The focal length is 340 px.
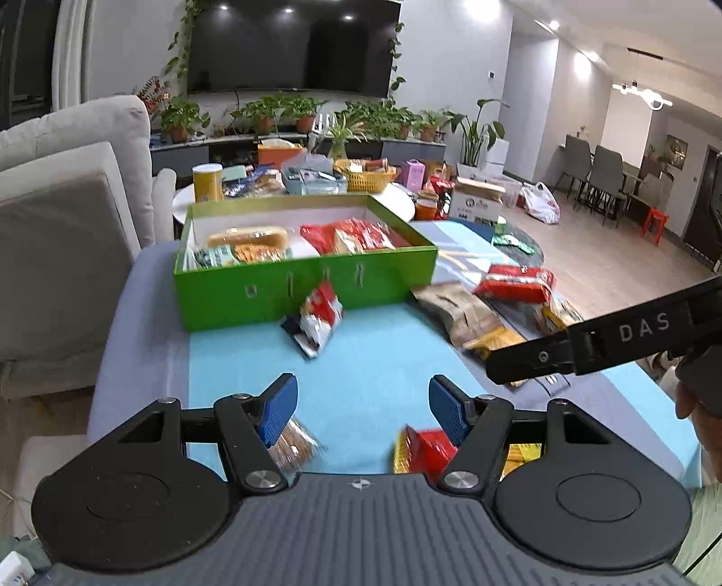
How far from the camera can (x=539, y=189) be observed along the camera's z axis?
2654 millimetres

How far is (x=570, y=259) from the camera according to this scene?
2035mm

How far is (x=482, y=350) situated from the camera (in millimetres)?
320

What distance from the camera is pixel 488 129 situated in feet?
8.819

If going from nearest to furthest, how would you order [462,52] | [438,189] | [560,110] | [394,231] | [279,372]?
[279,372] < [394,231] < [438,189] < [462,52] < [560,110]

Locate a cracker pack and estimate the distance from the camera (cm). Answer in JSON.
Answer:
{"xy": [293, 444], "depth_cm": 20.1}

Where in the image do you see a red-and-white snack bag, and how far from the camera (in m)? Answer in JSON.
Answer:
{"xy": [318, 317], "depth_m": 0.305}

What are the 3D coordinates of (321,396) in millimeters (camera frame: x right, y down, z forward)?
(-31, 76, 265)

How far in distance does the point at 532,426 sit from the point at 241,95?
2.632 metres

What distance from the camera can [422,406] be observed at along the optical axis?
26.5 centimetres

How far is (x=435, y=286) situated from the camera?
1.272 ft

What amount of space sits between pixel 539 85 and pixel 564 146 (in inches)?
38.28

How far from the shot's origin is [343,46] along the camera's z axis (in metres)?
2.062

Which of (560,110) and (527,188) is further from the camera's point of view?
(560,110)

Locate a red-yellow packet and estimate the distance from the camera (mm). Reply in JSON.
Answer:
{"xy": [422, 452], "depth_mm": 194}

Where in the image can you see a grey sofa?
(68, 226)

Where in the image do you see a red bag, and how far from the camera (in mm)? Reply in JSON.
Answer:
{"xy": [515, 281], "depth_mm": 396}

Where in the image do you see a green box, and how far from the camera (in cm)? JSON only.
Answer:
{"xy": [309, 285], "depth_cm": 32.7}

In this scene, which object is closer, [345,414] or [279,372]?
[345,414]

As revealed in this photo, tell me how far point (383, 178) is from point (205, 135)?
1698 millimetres

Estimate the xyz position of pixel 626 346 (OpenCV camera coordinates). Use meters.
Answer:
(0.090, 0.015, 0.087)

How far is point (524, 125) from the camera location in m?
3.501

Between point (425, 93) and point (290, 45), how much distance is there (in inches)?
50.74
